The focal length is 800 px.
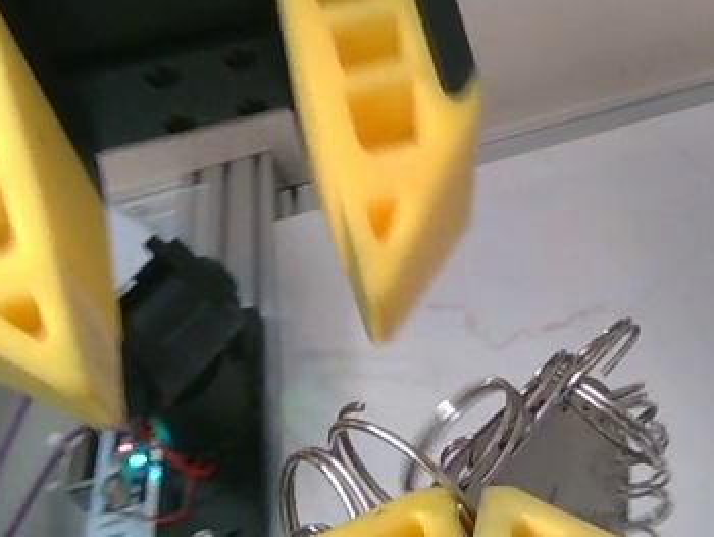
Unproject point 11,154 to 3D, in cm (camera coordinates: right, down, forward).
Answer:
(-4.6, -1.5, 11.2)

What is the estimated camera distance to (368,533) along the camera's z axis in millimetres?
80

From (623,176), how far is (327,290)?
255 mm

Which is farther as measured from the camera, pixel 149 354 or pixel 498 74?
pixel 498 74

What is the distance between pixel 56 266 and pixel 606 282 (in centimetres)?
49.8

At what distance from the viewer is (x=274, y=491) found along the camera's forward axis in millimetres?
520

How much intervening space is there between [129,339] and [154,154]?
372 millimetres

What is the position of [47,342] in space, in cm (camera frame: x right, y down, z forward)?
(-3.9, 0.9, 10.7)

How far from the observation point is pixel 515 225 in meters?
0.626

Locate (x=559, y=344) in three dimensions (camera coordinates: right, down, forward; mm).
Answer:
(137, 51, 531)

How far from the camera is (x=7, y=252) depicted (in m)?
0.121

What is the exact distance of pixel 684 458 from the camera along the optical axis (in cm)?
44.7

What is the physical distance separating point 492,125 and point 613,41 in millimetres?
142

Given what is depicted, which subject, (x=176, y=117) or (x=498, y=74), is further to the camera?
(x=498, y=74)

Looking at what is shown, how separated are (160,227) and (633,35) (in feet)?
1.566

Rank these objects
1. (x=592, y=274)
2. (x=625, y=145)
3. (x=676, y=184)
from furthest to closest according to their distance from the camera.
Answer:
(x=625, y=145) → (x=676, y=184) → (x=592, y=274)

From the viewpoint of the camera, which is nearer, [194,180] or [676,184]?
[676,184]

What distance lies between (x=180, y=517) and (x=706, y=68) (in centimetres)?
63.7

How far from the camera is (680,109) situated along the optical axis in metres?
0.677

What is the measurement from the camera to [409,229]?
11.3cm

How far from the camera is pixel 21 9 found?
0.142 meters

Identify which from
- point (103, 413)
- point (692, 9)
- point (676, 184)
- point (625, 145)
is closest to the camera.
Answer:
point (103, 413)

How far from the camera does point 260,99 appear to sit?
17.5cm
